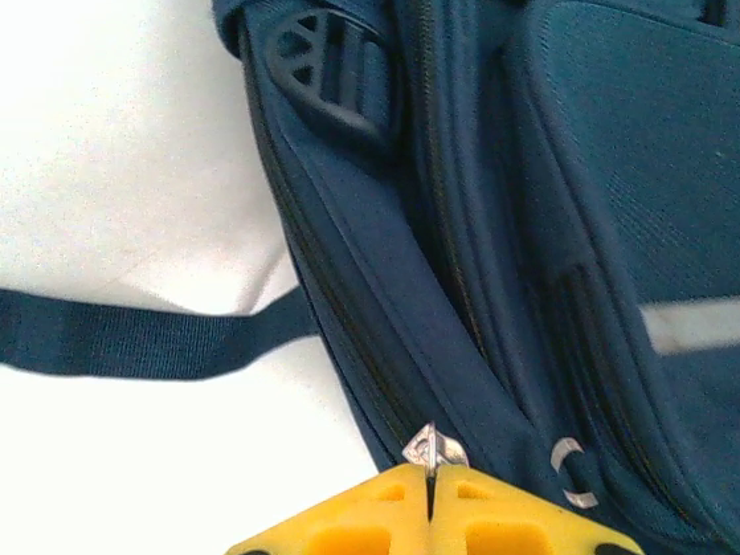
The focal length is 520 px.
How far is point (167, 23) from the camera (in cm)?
18.7
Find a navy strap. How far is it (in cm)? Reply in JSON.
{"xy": [48, 335], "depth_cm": 17.3}
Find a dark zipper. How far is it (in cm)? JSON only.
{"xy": [399, 417], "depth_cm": 11.0}
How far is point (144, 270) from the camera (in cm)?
18.5
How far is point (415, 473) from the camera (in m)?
0.086
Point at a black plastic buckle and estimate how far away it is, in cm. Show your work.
Position in the image: (315, 48)
Edges: (287, 17), (398, 138)
Apparent size = √((398 - 287)² + (138 - 17)²) = 164 px
Real size ≈ 3.9 cm
Distance = focal length · real size / apparent size = 520 · 3.9 / 164 = 12.4 cm
